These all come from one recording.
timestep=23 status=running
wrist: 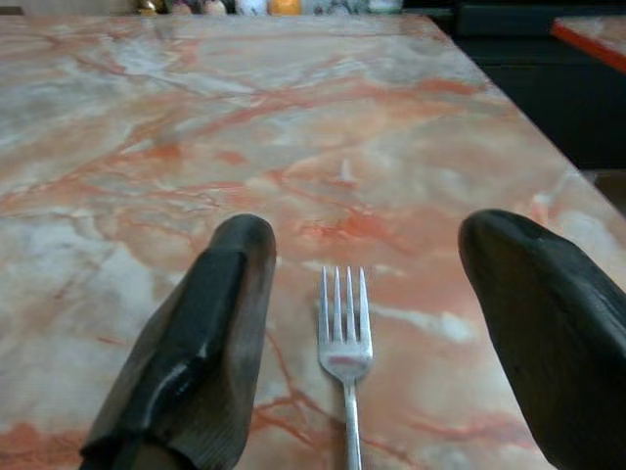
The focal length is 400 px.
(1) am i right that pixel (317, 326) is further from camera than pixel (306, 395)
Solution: yes
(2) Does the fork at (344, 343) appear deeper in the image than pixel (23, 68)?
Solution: no
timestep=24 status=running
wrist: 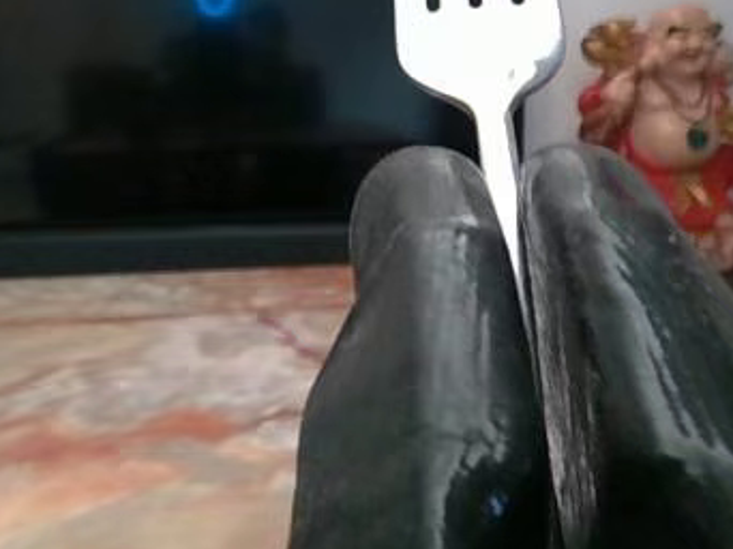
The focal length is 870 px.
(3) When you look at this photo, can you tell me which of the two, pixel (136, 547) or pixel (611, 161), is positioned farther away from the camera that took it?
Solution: pixel (136, 547)
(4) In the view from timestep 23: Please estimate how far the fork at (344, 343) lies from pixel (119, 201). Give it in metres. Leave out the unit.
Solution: 0.172
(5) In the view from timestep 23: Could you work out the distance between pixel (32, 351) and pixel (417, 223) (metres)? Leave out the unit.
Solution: 0.198
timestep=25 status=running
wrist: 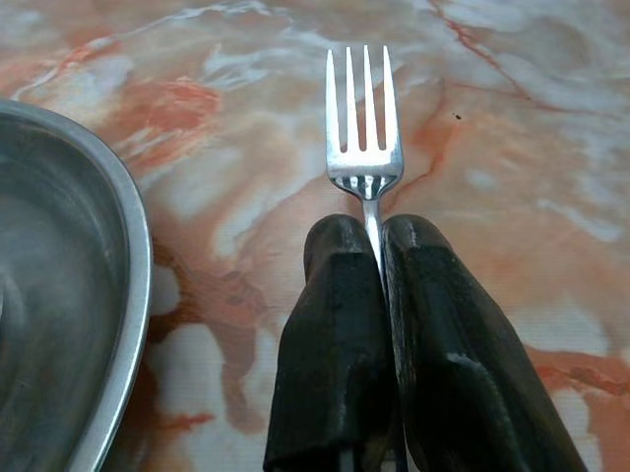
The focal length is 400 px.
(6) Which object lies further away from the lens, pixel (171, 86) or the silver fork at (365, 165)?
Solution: pixel (171, 86)
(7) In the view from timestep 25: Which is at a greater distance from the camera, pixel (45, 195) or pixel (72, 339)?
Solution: pixel (45, 195)
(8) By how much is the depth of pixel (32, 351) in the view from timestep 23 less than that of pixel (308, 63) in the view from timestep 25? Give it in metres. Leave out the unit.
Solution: 0.051
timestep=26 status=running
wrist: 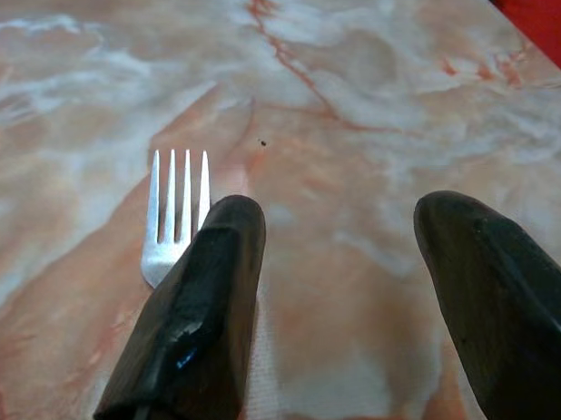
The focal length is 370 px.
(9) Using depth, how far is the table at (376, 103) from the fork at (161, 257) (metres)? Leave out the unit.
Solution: 0.143
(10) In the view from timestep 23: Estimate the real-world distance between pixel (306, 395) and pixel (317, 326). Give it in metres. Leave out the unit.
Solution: 0.031
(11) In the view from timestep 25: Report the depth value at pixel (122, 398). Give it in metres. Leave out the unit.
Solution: 0.079
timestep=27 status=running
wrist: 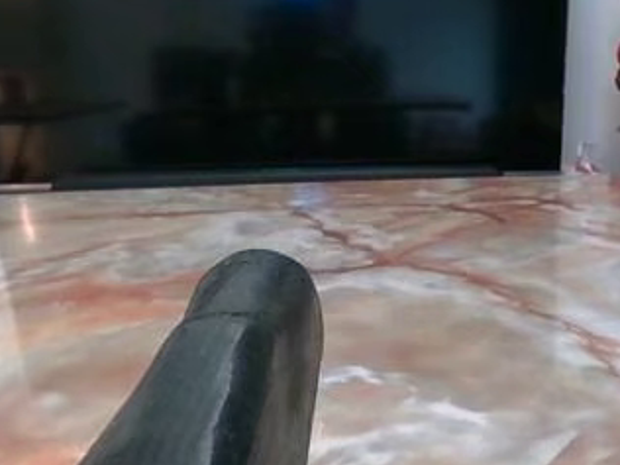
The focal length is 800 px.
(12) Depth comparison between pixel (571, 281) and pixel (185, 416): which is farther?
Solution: pixel (571, 281)
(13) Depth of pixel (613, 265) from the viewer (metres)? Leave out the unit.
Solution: 0.534
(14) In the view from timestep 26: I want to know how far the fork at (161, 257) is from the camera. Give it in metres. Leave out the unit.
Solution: 0.130
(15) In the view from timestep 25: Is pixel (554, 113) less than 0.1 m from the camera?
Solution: no
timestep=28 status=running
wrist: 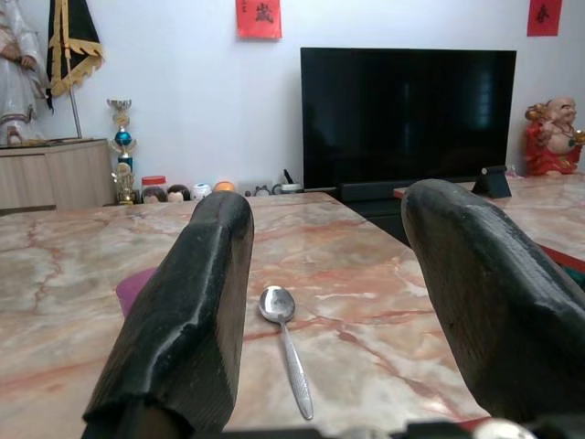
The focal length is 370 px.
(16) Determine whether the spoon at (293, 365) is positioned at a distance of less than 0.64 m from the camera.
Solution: yes
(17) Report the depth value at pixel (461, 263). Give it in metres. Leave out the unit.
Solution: 0.072
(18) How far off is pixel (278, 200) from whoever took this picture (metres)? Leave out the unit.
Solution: 1.022
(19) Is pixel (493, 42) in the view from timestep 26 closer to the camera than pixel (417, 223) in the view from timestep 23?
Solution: no
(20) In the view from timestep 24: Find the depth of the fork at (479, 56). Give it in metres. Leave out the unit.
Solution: 0.114
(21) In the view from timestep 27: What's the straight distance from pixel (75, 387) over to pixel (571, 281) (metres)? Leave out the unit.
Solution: 0.309
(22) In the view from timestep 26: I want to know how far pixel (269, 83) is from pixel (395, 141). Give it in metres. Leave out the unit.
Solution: 0.076
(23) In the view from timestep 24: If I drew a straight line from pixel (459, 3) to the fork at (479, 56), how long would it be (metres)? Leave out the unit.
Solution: 0.013
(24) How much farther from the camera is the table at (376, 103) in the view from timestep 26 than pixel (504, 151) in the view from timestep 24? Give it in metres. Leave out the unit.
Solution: 0.102
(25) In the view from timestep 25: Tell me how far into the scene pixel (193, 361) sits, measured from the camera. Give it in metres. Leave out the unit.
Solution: 0.123
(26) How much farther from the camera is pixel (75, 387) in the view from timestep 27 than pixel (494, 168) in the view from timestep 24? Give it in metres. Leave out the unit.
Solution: 0.286
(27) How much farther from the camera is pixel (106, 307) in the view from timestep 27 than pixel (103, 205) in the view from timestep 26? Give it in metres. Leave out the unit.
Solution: 0.363
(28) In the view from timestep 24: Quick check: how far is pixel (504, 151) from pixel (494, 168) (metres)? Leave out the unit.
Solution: 0.003
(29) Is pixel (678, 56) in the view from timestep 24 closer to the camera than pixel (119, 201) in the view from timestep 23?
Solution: no
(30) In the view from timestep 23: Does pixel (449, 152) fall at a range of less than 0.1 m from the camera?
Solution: no
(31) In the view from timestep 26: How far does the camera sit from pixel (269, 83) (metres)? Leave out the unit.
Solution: 0.203
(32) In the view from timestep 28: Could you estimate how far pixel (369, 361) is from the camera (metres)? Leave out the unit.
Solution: 0.324
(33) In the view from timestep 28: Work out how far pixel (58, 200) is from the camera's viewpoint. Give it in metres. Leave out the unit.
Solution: 1.115
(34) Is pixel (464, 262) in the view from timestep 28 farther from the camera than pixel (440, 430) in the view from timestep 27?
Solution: no
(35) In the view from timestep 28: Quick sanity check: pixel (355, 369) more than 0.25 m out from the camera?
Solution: yes
